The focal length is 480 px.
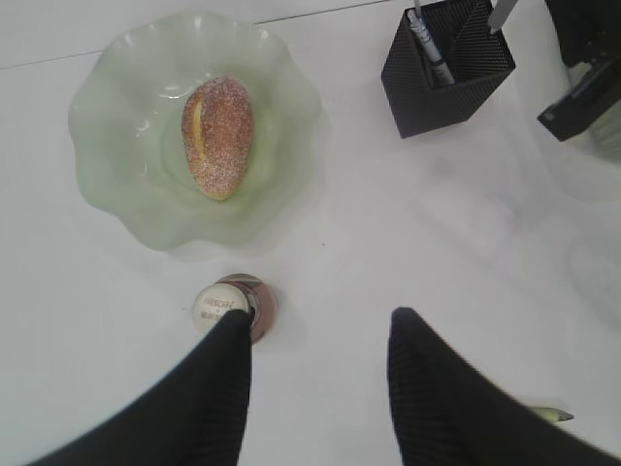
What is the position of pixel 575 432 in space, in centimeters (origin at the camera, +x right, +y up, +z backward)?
(23.8, -19.3, -43.2)

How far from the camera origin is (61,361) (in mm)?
433

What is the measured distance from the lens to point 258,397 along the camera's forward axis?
0.430 metres

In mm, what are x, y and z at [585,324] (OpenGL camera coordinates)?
(256, -100, -450)

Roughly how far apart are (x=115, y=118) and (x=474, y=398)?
0.439 metres

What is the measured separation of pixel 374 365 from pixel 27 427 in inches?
12.23

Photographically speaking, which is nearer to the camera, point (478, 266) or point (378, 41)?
point (478, 266)

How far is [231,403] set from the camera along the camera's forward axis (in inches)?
3.82

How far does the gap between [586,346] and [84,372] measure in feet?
1.504

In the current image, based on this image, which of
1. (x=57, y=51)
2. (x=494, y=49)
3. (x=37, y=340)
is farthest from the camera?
(x=57, y=51)

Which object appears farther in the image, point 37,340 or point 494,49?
point 37,340

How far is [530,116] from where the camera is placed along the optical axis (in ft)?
1.604

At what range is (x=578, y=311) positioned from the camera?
0.452m

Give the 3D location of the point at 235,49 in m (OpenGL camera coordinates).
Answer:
(-0.073, 0.160, -0.459)

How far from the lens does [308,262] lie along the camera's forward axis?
1.492 ft

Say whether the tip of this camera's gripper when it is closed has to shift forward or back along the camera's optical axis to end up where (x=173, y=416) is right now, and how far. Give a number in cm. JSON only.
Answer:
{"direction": "back", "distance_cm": 4.7}

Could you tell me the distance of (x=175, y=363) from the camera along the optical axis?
0.434 meters

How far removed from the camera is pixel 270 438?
424 mm

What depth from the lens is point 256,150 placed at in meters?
0.470

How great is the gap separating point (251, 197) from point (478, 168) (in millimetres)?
227

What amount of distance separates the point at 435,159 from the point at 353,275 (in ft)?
0.467

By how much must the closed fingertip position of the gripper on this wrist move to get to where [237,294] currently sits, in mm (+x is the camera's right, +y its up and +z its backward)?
(-46, -14, -164)

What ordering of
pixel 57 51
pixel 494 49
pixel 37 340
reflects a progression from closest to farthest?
pixel 494 49 < pixel 37 340 < pixel 57 51

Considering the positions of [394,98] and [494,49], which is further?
[394,98]

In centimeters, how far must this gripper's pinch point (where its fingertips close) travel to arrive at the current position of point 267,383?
33.7

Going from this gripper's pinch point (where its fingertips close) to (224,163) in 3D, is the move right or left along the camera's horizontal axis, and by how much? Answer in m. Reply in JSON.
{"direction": "left", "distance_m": 0.077}

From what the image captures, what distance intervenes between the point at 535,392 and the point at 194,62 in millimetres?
443
